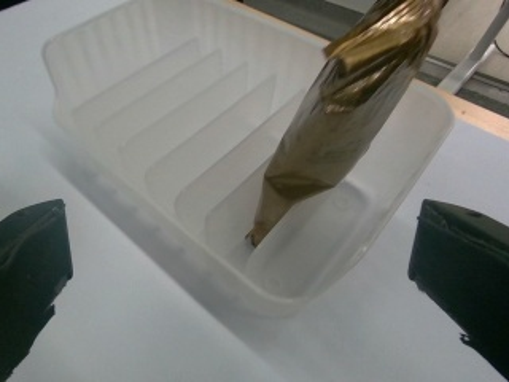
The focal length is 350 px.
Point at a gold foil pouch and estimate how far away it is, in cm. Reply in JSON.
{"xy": [377, 54], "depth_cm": 9.8}
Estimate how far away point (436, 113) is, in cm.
19.0
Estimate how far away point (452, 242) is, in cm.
7.3
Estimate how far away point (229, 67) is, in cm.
28.2
